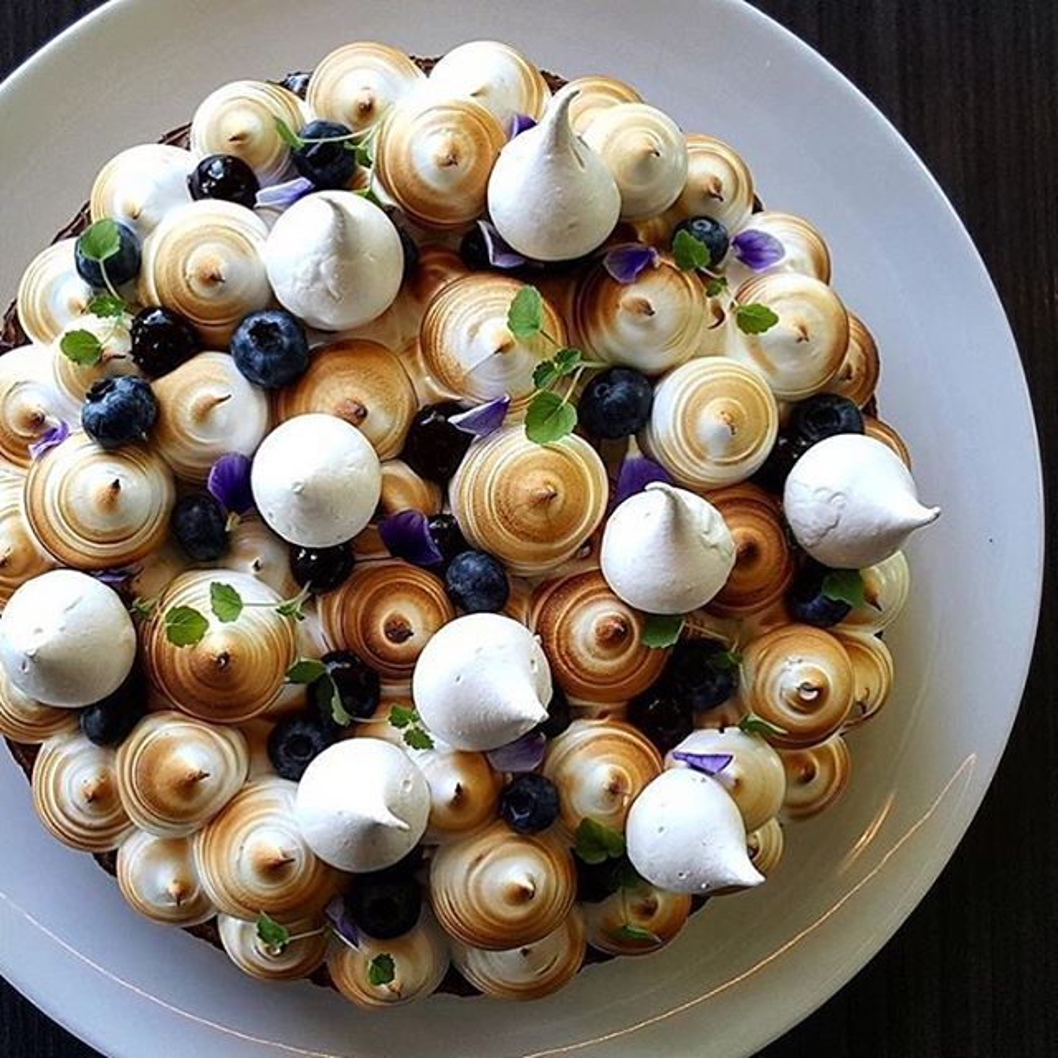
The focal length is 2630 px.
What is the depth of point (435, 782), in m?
0.531
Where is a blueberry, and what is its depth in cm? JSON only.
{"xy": [270, 347], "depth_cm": 53.1}
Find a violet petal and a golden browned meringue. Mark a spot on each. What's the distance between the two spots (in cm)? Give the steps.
Violet petal: at (410, 538), depth ~ 53.6 cm
Golden browned meringue: at (529, 498), depth ~ 52.7 cm
Offset across the image ~ 2.6 cm
Depth offset = 53.6 - 52.7 = 0.9 cm
Straight-line distance = sqrt(offset across the image**2 + depth offset**2) = sqrt(2.6**2 + 0.9**2) = 2.8 cm
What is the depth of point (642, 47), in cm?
64.3
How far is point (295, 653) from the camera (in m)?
0.536
